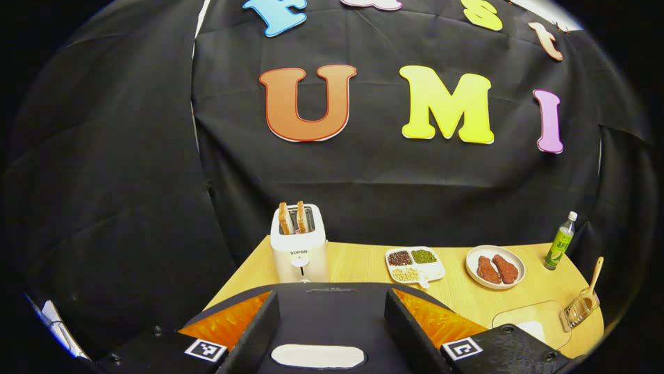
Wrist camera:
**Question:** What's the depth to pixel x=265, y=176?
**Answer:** 73.2 cm

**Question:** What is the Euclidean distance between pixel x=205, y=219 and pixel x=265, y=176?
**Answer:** 33.3 cm

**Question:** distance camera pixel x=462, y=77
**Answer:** 54.9 cm

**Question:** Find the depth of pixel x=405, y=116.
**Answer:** 63.7 cm

